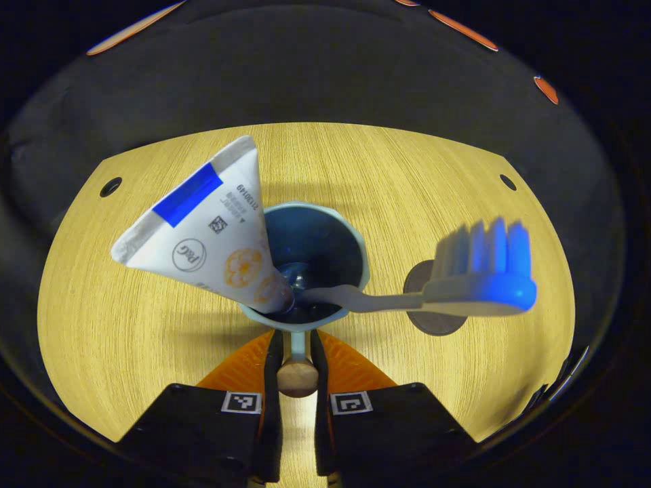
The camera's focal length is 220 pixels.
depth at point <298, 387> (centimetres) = 9
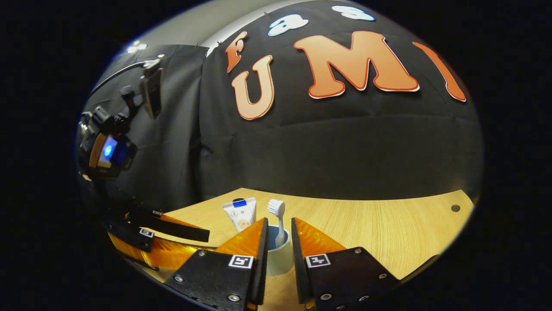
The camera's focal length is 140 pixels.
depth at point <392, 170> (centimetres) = 29
